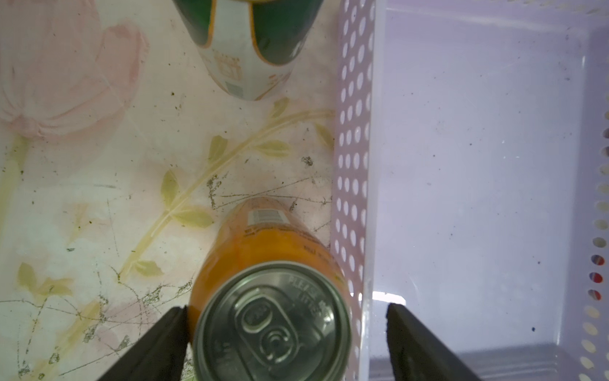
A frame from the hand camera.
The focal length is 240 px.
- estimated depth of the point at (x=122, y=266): 17.6 cm
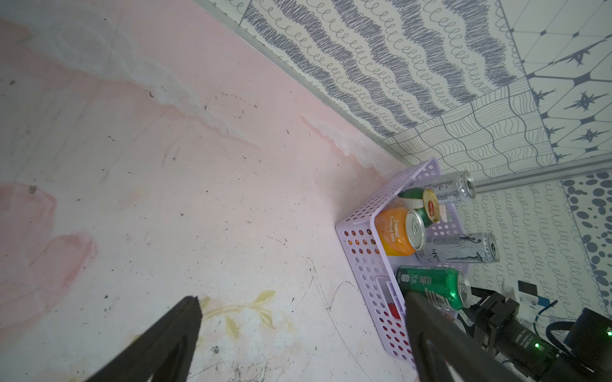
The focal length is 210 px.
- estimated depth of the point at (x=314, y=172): 37.2 cm
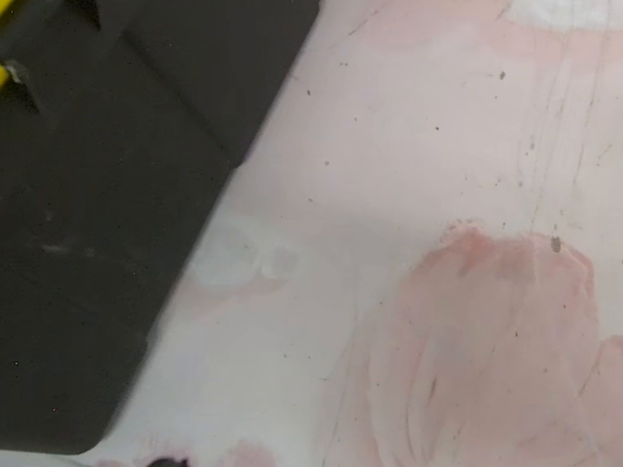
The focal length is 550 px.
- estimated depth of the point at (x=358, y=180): 25.3 cm
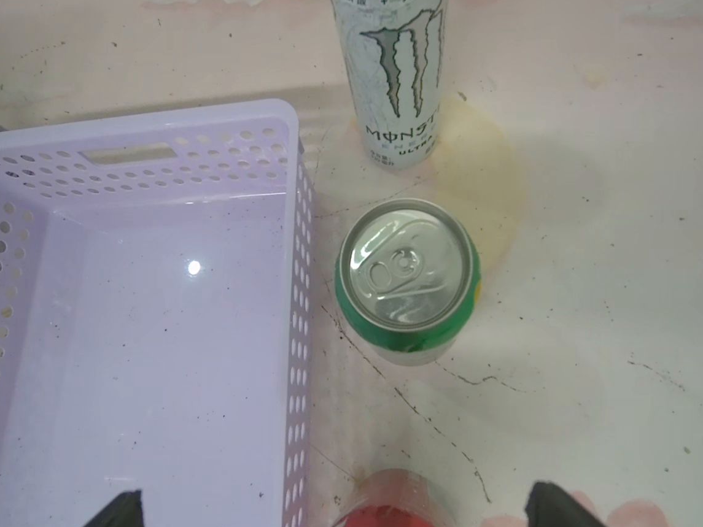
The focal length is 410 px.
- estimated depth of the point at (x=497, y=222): 29.1 cm
